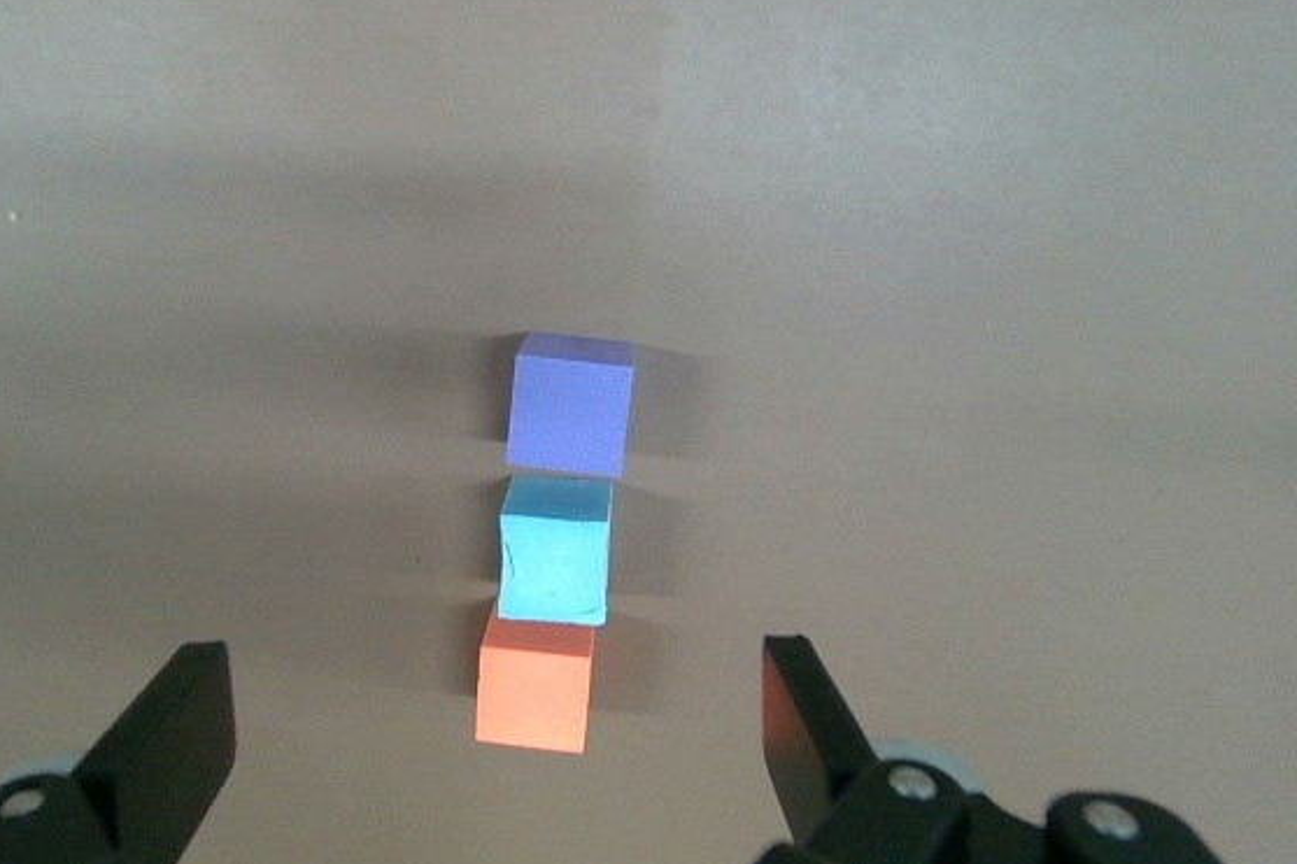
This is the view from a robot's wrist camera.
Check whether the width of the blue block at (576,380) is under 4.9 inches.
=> Yes.
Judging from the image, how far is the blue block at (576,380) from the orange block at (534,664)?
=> It's about 6.5 inches.
